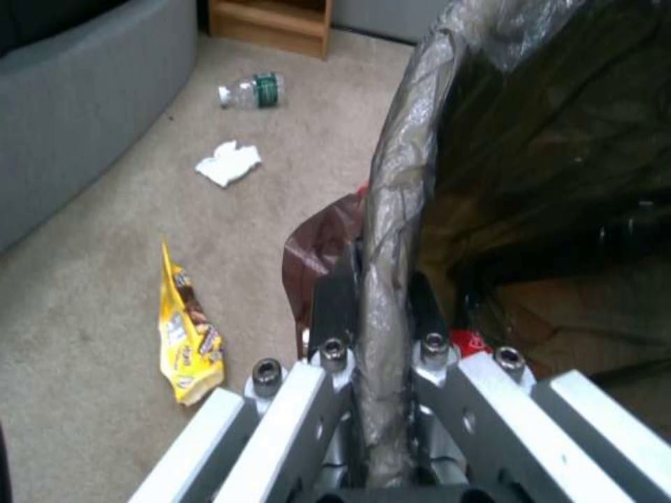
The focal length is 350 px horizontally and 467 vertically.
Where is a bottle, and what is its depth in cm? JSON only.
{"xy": [251, 91], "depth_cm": 89.0}
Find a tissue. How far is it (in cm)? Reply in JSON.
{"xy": [228, 163], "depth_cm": 72.5}
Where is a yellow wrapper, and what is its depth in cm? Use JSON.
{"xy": [187, 335], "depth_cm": 45.9}
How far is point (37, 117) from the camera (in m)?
0.49
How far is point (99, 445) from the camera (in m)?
0.38
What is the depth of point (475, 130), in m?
0.15
